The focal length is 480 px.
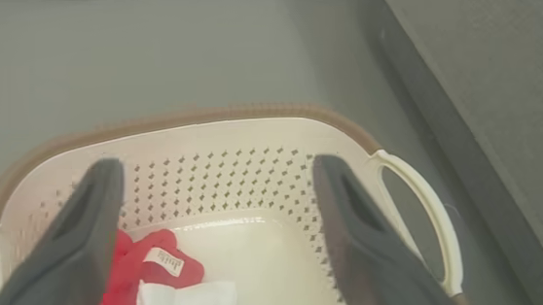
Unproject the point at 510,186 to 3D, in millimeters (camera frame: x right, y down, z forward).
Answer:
(215, 31, 444)

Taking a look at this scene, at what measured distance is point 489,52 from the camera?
1.448ft

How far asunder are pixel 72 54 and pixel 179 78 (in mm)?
137

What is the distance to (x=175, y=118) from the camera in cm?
36.1

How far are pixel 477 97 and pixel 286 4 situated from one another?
13.52 inches

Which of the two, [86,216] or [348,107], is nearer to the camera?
[86,216]

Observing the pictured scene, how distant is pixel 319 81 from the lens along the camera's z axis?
637mm

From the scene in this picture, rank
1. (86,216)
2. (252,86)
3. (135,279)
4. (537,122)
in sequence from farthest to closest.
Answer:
(252,86) > (537,122) > (135,279) > (86,216)

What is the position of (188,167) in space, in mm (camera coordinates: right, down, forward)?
(-72, 13, 407)

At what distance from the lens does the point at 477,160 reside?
1.599 feet

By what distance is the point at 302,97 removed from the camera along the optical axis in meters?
0.61

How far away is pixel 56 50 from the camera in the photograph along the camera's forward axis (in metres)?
0.57

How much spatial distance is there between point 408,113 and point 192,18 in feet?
1.05

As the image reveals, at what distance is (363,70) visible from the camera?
26.20 inches

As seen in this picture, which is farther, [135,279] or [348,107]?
[348,107]

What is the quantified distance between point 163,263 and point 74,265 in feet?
1.04

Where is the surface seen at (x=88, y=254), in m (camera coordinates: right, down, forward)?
(-0.032, 0.018, 0.080)

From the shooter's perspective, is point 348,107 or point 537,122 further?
point 348,107

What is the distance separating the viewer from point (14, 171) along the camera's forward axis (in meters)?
0.30

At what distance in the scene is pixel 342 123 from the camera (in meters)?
0.39

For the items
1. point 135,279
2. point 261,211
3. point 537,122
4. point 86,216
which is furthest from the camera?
point 261,211

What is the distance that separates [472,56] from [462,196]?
7.24 inches

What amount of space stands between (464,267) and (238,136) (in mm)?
301
